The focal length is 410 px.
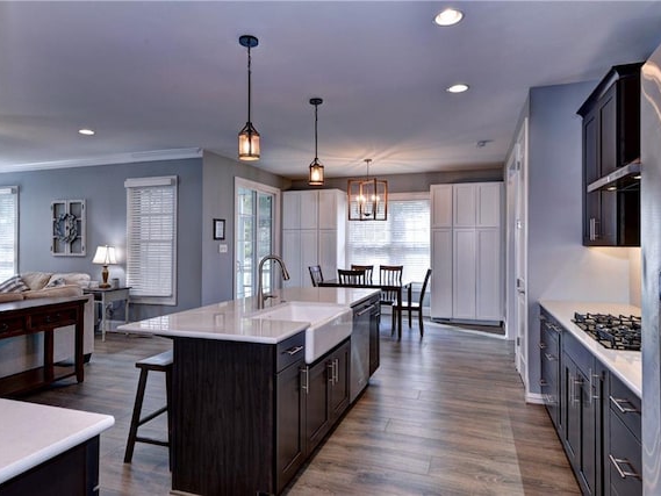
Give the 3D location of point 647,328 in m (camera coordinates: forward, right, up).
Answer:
(1.06, 0.81, -0.21)

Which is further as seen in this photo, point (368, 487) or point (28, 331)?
point (28, 331)

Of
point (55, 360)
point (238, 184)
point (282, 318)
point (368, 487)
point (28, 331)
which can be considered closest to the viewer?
point (368, 487)

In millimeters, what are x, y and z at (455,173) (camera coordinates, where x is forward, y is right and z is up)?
(7401, 2245, 1331)

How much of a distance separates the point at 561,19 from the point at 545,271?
6.24 feet

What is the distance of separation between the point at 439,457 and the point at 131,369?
3.30m

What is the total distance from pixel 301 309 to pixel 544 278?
2.05 m

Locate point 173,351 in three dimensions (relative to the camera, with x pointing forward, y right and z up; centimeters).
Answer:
(216, -82, -54)

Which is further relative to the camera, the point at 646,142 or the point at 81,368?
the point at 81,368

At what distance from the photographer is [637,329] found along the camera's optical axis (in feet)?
6.94

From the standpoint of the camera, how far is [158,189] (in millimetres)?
6048

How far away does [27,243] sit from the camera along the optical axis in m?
6.92

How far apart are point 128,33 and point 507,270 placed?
548cm

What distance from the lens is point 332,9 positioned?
2307 millimetres

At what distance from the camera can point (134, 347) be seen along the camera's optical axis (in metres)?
5.29

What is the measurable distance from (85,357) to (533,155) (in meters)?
5.00

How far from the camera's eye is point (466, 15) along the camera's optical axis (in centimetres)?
238

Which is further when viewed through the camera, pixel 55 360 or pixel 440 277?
pixel 440 277

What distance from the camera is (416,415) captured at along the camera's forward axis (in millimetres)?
3220

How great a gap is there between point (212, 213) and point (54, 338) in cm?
254

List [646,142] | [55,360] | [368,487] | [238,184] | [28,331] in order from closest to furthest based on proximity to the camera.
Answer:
1. [646,142]
2. [368,487]
3. [28,331]
4. [55,360]
5. [238,184]

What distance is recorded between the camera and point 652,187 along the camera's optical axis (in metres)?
1.05

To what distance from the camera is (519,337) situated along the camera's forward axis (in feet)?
13.7
